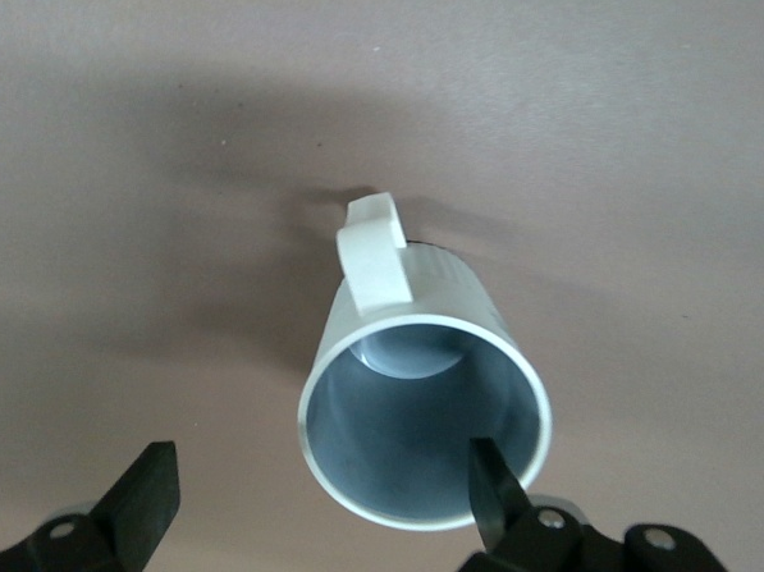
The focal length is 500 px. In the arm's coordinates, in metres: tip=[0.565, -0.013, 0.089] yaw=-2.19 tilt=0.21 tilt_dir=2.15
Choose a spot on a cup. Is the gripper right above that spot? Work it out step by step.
Cup: at (421, 373)
Where the gripper would land: (334, 398)
Error right in the picture ≈ 0.038 m
Error up in the picture ≈ -0.022 m (as if seen from straight overhead; perspective puts the point's pixel above the landing spot)
Picture right, in the arm's axes = (cos(yaw), sin(yaw)) = (cos(-2.19), sin(-2.19)) = (-0.580, -0.814)
Picture up, in the arm's axes = (-sin(yaw), cos(yaw)) = (0.814, -0.580)
Move = error right * picture right + error up * picture up = 0.038 * (-0.580, -0.814) + (-0.022) * (0.814, -0.580) = (-0.040, -0.018) m
New position = tip + move = (0.565, -0.013) + (-0.040, -0.018) = (0.525, -0.031) m
Distance to move = sqrt((-0.040)^2 + (-0.018)^2) = 0.044 m
Lined up (within 0.02 m)? 0.044 >= 0.02, so no
